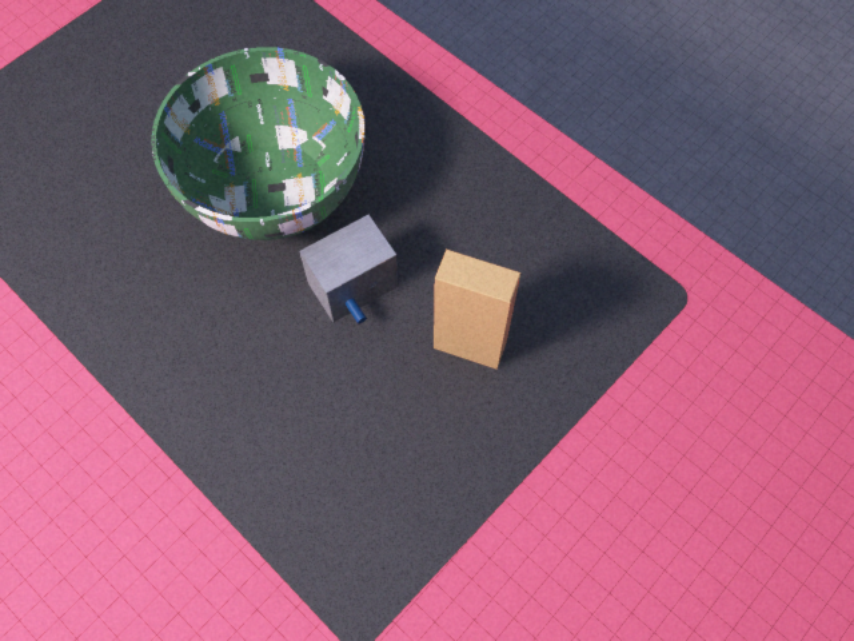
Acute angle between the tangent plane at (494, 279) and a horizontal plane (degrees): 0
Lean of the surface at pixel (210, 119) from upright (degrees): 26
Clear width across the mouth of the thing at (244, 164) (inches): 6.6
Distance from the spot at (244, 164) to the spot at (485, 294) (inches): 12.2
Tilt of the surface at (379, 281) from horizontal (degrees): 89
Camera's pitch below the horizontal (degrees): 66
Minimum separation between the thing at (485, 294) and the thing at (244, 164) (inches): 4.5
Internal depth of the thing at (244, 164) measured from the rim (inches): 3.4
